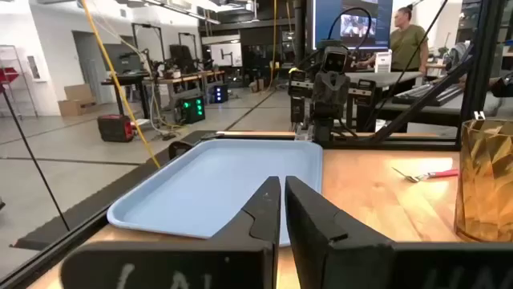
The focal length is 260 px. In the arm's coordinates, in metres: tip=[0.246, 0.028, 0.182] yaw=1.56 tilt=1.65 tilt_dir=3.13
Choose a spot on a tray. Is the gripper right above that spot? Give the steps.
Tray: pixel (184, 203)
Spot straight below the gripper: below the picture
Error right in the picture ≈ -0.162 m
Error up in the picture ≈ 0.345 m
Picture right, in the arm's axes = (cos(yaw), sin(yaw)) = (cos(1.56), sin(1.56)) = (0.011, 1.000)
Picture up, in the arm's axes = (-sin(yaw), cos(yaw)) = (-1.000, 0.011)
Move = error right × picture right + error up × picture up = -0.162 × (0.011, 1.000) + 0.345 × (-1.000, 0.011) = (-0.347, -0.158) m
New position = tip + move = (0.246, 0.028) + (-0.347, -0.158) = (-0.101, -0.130) m
Distance to move = √((-0.347)² + (-0.158)²) = 0.381 m
Lined up (within 0.02 m)? 0.381 ≥ 0.02, so no
